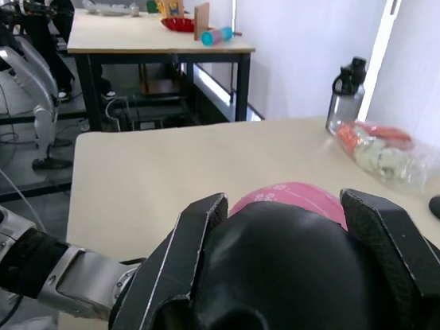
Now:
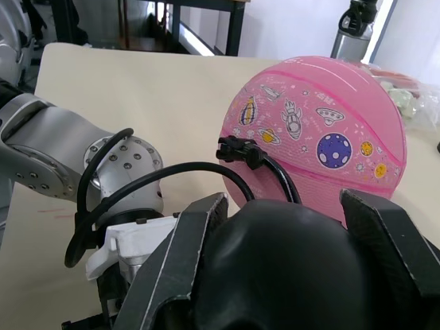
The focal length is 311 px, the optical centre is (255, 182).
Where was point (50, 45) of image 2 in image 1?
[82, 136]
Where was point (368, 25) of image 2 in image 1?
[360, 87]
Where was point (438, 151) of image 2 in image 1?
[430, 209]
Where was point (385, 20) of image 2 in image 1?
[379, 72]
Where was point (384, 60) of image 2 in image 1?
[382, 107]
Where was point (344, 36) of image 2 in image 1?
[338, 98]
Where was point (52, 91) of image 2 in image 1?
[88, 187]
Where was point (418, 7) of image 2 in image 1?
[407, 61]
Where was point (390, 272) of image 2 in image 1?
on the gripper
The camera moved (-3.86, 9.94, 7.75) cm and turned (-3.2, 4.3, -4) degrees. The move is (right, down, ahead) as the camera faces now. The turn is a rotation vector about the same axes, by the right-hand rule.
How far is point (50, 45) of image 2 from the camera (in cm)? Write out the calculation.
Same point in image 1: (82, 136)
Lens distortion: too large to triangulate
Depth ~ 63.9 cm
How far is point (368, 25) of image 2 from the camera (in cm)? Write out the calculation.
Same point in image 1: (360, 87)
Lens distortion: small
Without the rotation = (360, 87) rotated by (3.2, -4.3, 4) degrees = (343, 77)
Parallax in y = 77 - 25 = 52 px
Pixels from centre = 77 - 182 = -105 px
Depth = (focal length * move down - pixels from centre * move ahead) / parallax = (311 * 9.94 - (-105) * 7.75) / 52 = (3091.34 - (-813.75)) / 52 = 3905.09 / 52 = 75.1 cm
